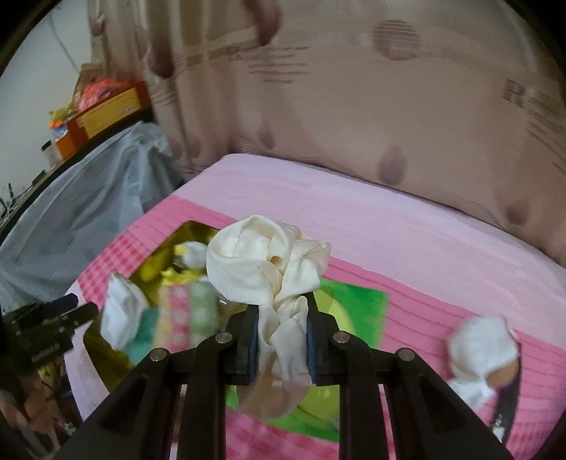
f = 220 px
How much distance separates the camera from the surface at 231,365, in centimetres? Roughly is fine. 7 centimetres.
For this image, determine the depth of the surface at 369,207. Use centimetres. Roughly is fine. 34 centimetres.
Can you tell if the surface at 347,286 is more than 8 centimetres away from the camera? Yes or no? Yes.
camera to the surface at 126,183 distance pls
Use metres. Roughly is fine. 0.64 metres.
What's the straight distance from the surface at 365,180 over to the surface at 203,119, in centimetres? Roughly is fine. 42 centimetres.
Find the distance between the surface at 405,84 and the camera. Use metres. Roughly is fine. 0.23 metres.
